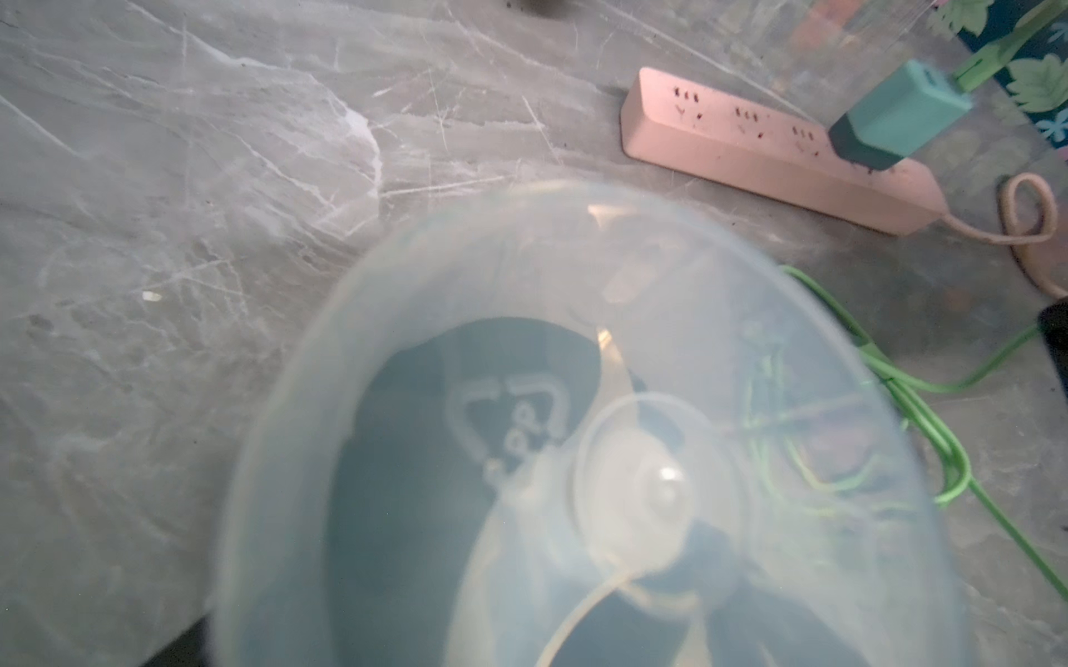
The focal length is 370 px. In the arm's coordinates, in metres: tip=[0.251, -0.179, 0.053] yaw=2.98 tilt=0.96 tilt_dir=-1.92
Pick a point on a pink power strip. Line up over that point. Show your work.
Pink power strip: at (698, 130)
Going straight down, the gripper lands at: (484, 543)
Gap right in the image ≈ 0.113 m
Gap up in the image ≈ 0.198 m
Image right, in the arm's axes = (cos(yaw), sin(yaw)) = (cos(2.98), sin(2.98)) = (-0.987, 0.161)
Image up, in the arm's axes = (-sin(yaw), cos(yaw)) = (-0.161, -0.987)
Move = gap right × image right + gap up × image up = 0.113 × (-0.987, 0.161) + 0.198 × (-0.161, -0.987) = (-0.143, -0.177) m
Goal = tip + move = (0.251, -0.179) + (-0.143, -0.177) = (0.108, -0.356) m
Length of the move = √((-0.143)² + (-0.177)²) = 0.228 m
Lined up already (within 0.02 m)? 0.228 ≥ 0.02, so no
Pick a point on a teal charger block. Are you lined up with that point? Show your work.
Teal charger block: at (918, 103)
Going straight down, the gripper lands at: (484, 543)
Gap right in the image ≈ 0.223 m
Gap up in the image ≈ 0.203 m
Image right, in the arm's axes = (cos(yaw), sin(yaw)) = (cos(2.98), sin(2.98)) = (-0.987, 0.161)
Image up, in the arm's axes = (-sin(yaw), cos(yaw)) = (-0.161, -0.987)
Move = gap right × image right + gap up × image up = 0.223 × (-0.987, 0.161) + 0.203 × (-0.161, -0.987) = (-0.253, -0.164) m
Goal = tip + move = (0.251, -0.179) + (-0.253, -0.164) = (-0.002, -0.343) m
Length of the move = √((-0.253)² + (-0.164)²) = 0.302 m
Lined up (within 0.02 m)? 0.302 ≥ 0.02, so no
